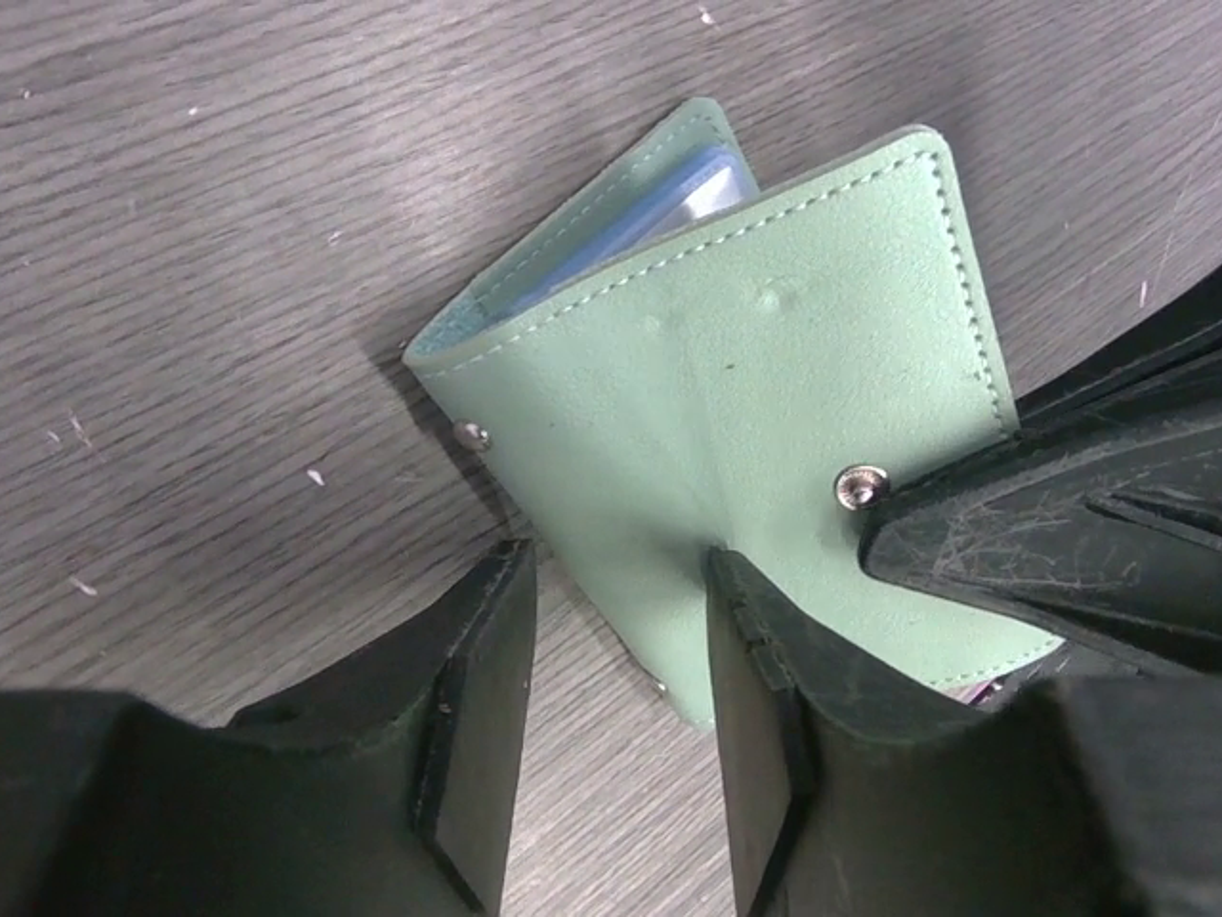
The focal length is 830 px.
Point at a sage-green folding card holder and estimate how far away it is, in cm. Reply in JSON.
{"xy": [770, 354], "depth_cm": 12.5}
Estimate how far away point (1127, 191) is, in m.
0.239
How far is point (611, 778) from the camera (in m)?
0.185
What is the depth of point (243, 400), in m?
0.121
